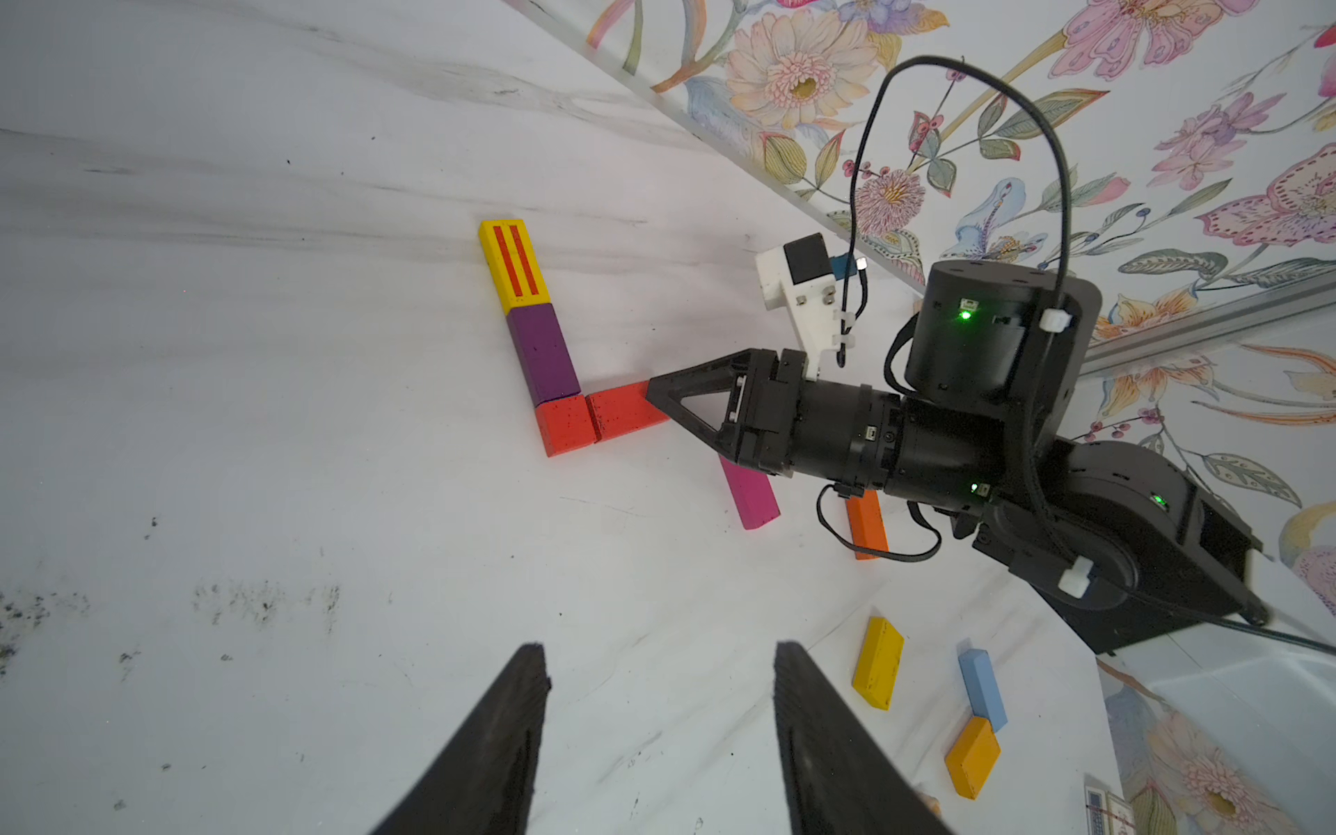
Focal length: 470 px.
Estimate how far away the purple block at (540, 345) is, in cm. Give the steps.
Physical span: about 6.0 cm
Edges: (528, 305), (557, 399)
Apparent span = sqrt((557 - 528)^2 + (399 - 305)^2) = 98 px
Depth = focal length * physical span / apparent span = 470 * 6.0 / 98 = 28.8 cm
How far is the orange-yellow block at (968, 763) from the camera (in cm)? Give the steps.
Physical span: about 6.3 cm
Edges: (955, 788), (990, 724)
Apparent span = sqrt((990 - 955)^2 + (788 - 724)^2) = 73 px
Depth = focal length * physical span / apparent span = 470 * 6.3 / 73 = 40.6 cm
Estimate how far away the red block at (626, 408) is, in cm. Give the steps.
Physical span: about 4.1 cm
Edges: (592, 419), (648, 402)
Apparent span = sqrt((648 - 592)^2 + (419 - 402)^2) = 59 px
Depth = focal length * physical span / apparent span = 470 * 4.1 / 59 = 32.7 cm
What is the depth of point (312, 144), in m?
0.27
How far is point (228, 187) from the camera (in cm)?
24.4
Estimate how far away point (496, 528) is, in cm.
26.7
